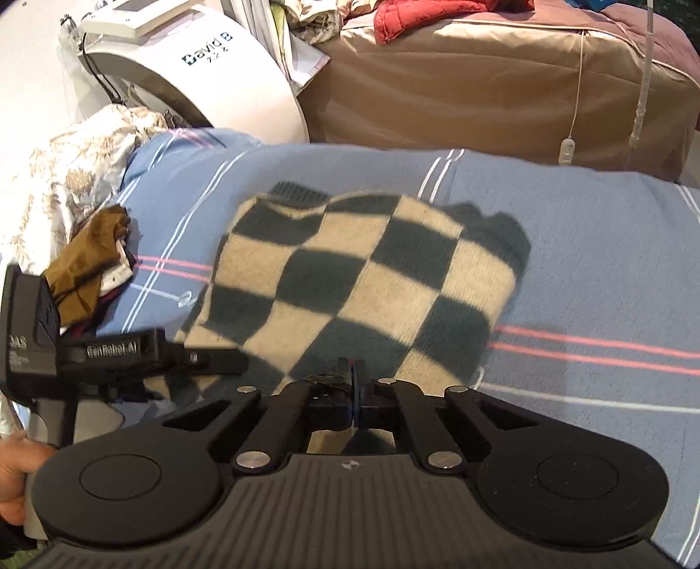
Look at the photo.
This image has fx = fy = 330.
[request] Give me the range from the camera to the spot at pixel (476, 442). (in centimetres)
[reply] About 6.6 cm
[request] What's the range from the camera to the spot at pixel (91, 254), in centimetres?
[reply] About 32.9 cm
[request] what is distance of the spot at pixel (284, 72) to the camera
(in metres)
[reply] About 0.752 m
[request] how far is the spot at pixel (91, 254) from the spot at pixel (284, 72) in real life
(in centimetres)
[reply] About 72.8 cm
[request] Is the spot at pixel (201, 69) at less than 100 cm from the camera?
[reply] Yes
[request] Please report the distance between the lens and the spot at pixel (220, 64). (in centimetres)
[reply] About 59.9 cm
